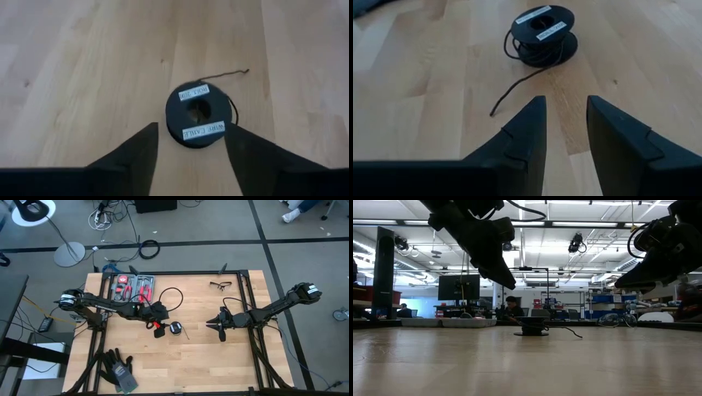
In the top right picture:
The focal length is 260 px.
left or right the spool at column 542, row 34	left
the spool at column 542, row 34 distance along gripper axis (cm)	16.1
